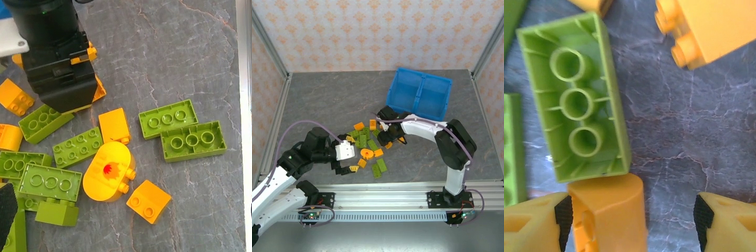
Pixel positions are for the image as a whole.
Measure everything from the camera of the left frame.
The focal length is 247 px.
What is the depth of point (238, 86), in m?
0.296
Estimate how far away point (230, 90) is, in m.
0.297
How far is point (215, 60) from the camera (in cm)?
31.9
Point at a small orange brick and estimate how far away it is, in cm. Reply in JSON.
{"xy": [149, 202], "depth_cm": 23.5}
